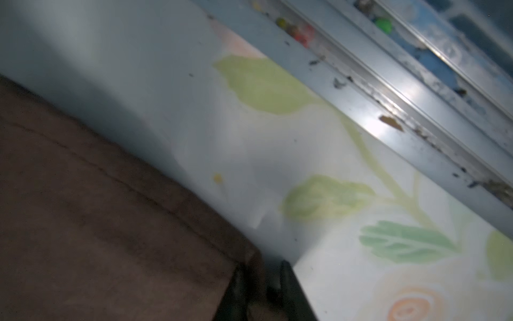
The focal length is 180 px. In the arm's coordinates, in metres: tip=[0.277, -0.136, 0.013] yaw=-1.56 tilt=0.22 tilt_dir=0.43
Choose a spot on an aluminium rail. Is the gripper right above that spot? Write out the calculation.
Aluminium rail: pixel (389, 111)
Where the gripper would land: (257, 269)
Gap right in the image: about 0.068 m
Gap up in the image: about 0.075 m
Image right, in the arm's axes = (cos(yaw), sin(yaw)) = (cos(-1.56), sin(-1.56)) = (0.011, -1.000)
Image up, in the arm's axes = (-sin(yaw), cos(yaw)) = (1.000, 0.011)
Move = gap right * image right + gap up * image up = 0.068 * (0.011, -1.000) + 0.075 * (1.000, 0.011) = (0.076, -0.067) m
New position = tip + move = (0.277, -0.136) + (0.076, -0.067) = (0.353, -0.203) m
Length of the move = sqrt(0.076^2 + (-0.067)^2) = 0.101 m
Lined up (within 0.02 m)? 0.101 >= 0.02, so no
